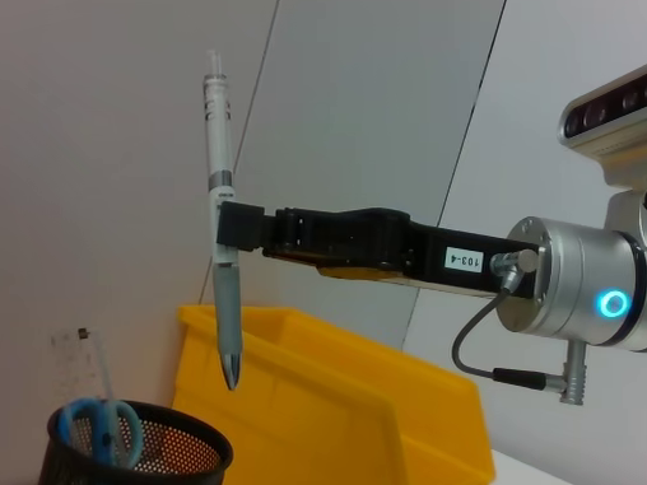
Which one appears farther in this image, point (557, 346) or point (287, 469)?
point (557, 346)

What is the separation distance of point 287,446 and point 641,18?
613mm

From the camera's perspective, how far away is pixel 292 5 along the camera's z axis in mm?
582

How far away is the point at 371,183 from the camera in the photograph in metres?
0.757

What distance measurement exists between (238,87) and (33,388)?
9.64 inches

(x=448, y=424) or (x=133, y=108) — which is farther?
(x=448, y=424)

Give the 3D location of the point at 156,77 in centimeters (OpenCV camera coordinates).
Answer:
(-10.4, -10.3, 49.0)

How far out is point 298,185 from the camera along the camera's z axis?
65.0 cm

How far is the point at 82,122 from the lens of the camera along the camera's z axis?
453 mm

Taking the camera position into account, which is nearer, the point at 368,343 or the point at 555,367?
the point at 368,343

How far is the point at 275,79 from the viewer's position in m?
0.588

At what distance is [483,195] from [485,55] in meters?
0.160

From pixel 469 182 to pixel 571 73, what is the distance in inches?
6.34

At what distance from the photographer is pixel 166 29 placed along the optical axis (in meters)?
0.487

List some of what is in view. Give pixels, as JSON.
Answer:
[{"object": "clear ruler", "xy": [79, 359]}, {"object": "pen", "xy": [227, 298]}]

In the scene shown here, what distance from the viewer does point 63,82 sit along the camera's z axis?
1.429ft

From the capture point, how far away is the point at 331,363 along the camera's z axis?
2.081ft

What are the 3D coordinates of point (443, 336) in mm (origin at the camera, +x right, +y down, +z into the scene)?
(143, 112, 915)
